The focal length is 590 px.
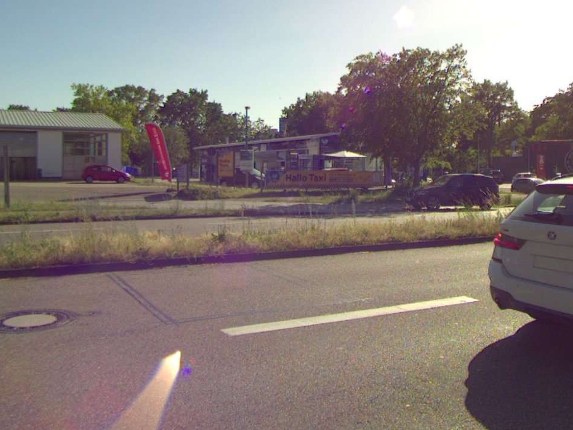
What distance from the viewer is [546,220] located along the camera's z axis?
460 centimetres

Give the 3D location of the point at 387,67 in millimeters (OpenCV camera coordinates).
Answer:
(6136, -8609, 35071)

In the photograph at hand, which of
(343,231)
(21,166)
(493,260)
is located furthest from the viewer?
(21,166)

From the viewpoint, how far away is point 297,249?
987 cm

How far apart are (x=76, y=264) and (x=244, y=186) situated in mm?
26598

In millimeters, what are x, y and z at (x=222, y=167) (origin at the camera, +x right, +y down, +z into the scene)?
(-3851, -2835, 36399)

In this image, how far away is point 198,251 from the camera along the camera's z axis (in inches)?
357

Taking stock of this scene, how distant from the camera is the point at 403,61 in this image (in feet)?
105

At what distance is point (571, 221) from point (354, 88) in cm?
2830

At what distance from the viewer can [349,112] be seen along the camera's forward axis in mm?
33289

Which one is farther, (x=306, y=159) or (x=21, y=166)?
(x=21, y=166)

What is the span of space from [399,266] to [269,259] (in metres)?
1.99

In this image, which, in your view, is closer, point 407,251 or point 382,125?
point 407,251

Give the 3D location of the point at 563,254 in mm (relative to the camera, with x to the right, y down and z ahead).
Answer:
(2100, 284, 4428)

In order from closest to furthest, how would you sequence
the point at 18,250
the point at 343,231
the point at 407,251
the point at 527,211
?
1. the point at 527,211
2. the point at 18,250
3. the point at 407,251
4. the point at 343,231

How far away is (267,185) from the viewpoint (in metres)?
35.4

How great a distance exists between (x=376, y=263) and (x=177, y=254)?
294cm

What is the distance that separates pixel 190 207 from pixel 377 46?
17059 mm

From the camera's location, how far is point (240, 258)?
907 centimetres

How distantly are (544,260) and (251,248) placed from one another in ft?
17.9

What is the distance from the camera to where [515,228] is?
488 centimetres

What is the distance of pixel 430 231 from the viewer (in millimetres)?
11363

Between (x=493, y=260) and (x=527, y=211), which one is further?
(x=493, y=260)
